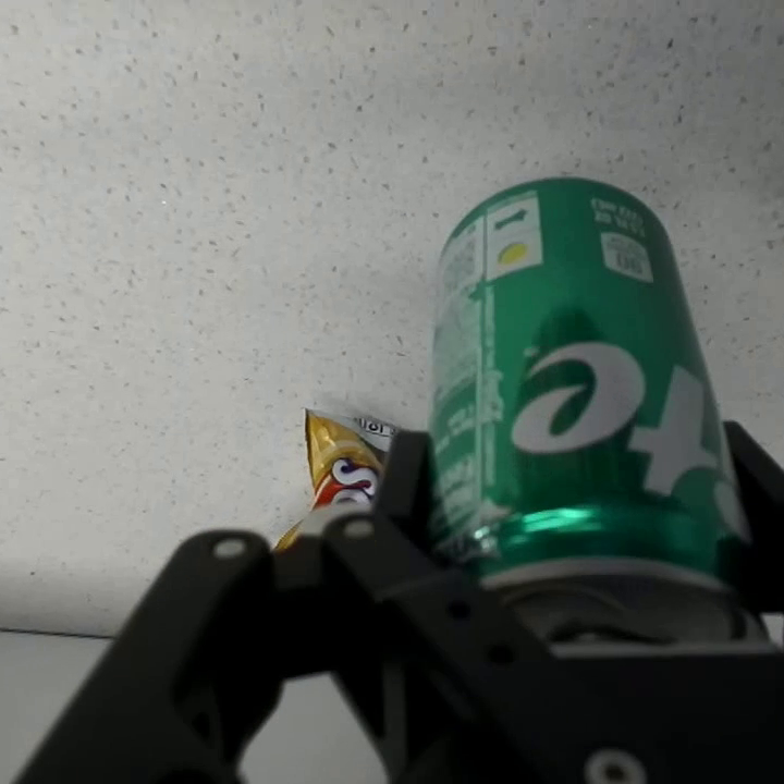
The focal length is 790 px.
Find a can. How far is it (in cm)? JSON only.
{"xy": [586, 497], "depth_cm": 12.4}
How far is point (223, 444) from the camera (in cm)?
44.8
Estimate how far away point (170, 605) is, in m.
0.10
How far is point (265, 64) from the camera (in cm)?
31.2
